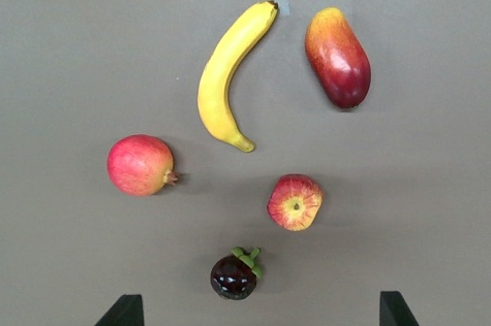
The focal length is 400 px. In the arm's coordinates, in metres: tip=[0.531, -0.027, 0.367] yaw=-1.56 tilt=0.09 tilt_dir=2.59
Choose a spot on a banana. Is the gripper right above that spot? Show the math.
Banana: at (252, 25)
Going straight down, the gripper lands at: (295, 152)
Offset right in the picture ≈ -0.047 m
Offset up in the picture ≈ 0.161 m
Picture right, in the arm's axes = (cos(yaw), sin(yaw)) = (cos(-1.56), sin(-1.56)) = (0.011, -1.000)
Picture up, in the arm's axes = (-sin(yaw), cos(yaw)) = (1.000, 0.011)
Move = offset right × picture right + offset up × picture up = -0.047 × (0.011, -1.000) + 0.161 × (1.000, 0.011) = (0.160, 0.049) m
New position = tip + move = (0.531, -0.027) + (0.160, 0.049) = (0.691, 0.022) m
Distance to move = √(0.160² + 0.049²) = 0.167 m
Lined up (within 0.02 m)? 0.167 ≥ 0.02, so no
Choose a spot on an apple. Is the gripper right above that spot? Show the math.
Apple: at (297, 198)
Going straight down, the gripper lands at: (295, 152)
Offset right in the picture ≈ 0.003 m
Offset up in the picture ≈ -0.047 m
Picture right, in the arm's axes = (cos(yaw), sin(yaw)) = (cos(-1.56), sin(-1.56)) = (0.011, -1.000)
Picture up, in the arm's axes = (-sin(yaw), cos(yaw)) = (1.000, 0.011)
Move = offset right × picture right + offset up × picture up = 0.003 × (0.011, -1.000) + (-0.047) × (1.000, 0.011) = (-0.047, -0.004) m
New position = tip + move = (0.531, -0.027) + (-0.047, -0.004) = (0.484, -0.031) m
Distance to move = √((-0.047)² + (-0.004)²) = 0.047 m
Lined up (within 0.02 m)? 0.047 ≥ 0.02, so no
